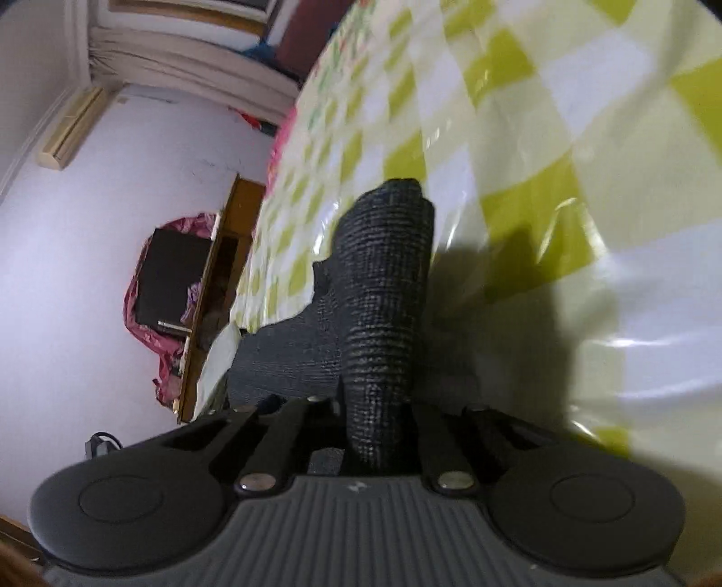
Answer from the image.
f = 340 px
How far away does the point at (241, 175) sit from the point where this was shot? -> Estimated at 224.2 cm.
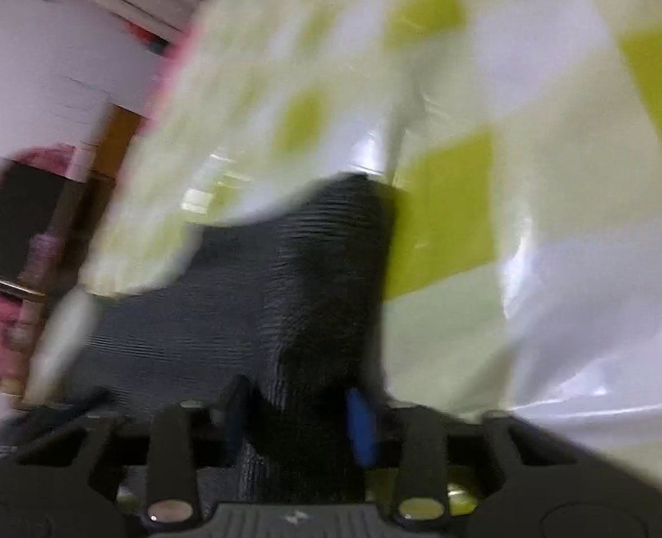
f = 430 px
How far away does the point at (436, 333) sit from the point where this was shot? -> Estimated at 12.9 cm.
